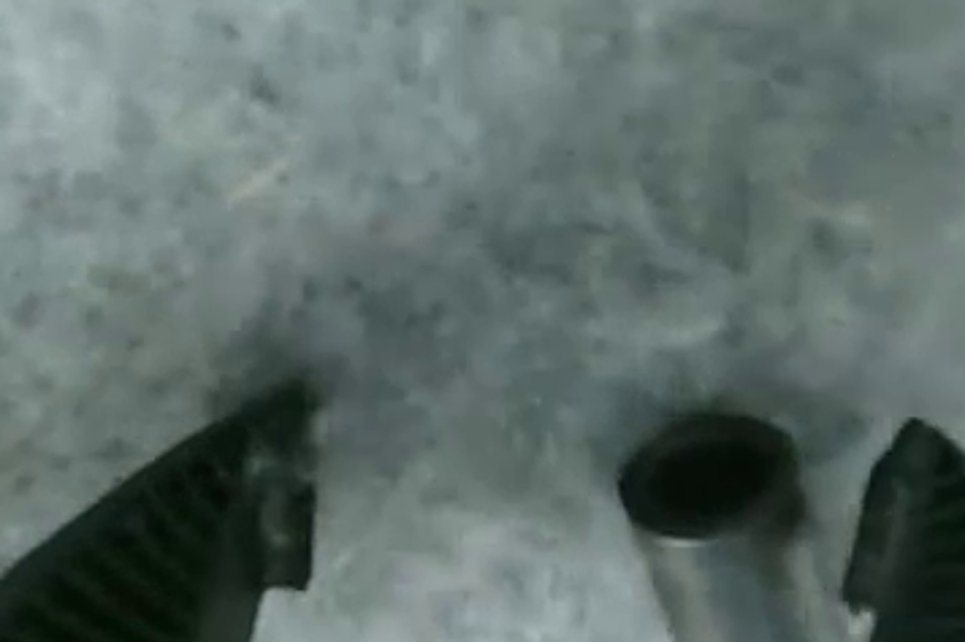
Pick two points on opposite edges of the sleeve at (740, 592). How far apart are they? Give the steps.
True size: about 1.6 cm
Endpoints: (667, 621), (816, 563)
Apparent size = sqrt((816 - 667)^2 + (621 - 563)^2) = 160 px
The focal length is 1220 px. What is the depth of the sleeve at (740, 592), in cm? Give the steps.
Depth = focal length * true size / apparent size = 1220 * 1.6 / 160 = 12.2 cm
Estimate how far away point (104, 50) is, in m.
0.099
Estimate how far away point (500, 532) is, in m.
0.124
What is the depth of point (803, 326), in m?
0.126
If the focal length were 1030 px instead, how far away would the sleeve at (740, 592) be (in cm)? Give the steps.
Depth = focal length * true size / apparent size = 1030 * 1.6 / 160 = 10.3 cm
